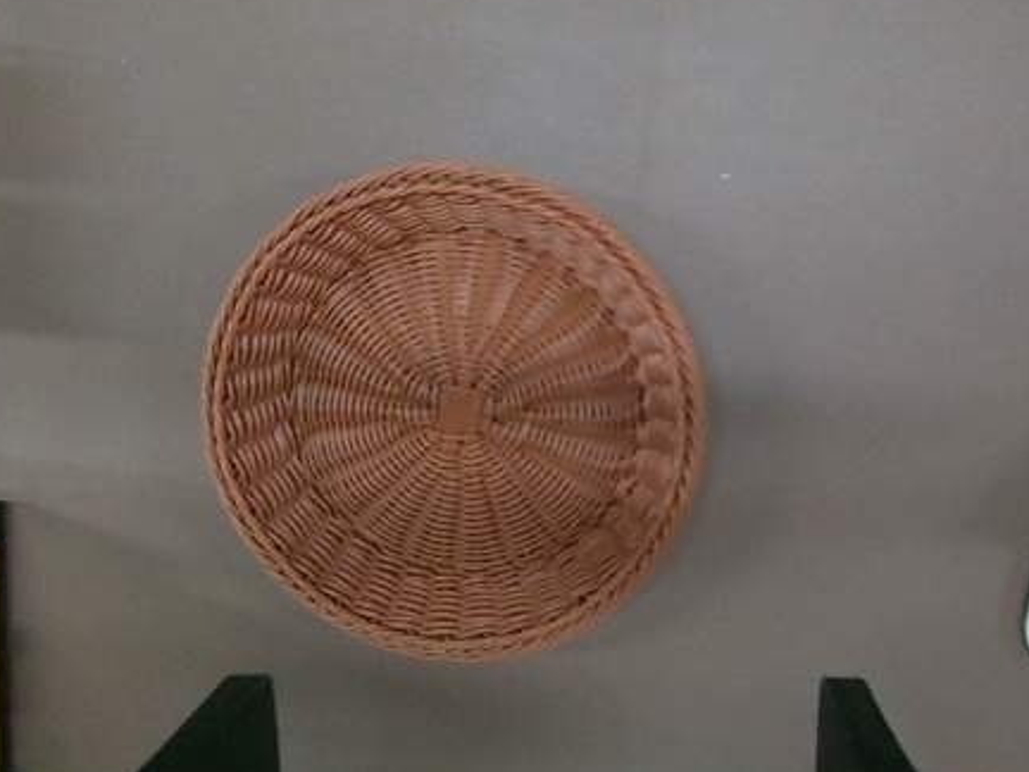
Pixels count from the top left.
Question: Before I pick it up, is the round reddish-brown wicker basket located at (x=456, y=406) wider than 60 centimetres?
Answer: no

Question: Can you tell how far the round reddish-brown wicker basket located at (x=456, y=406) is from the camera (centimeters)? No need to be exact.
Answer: 57

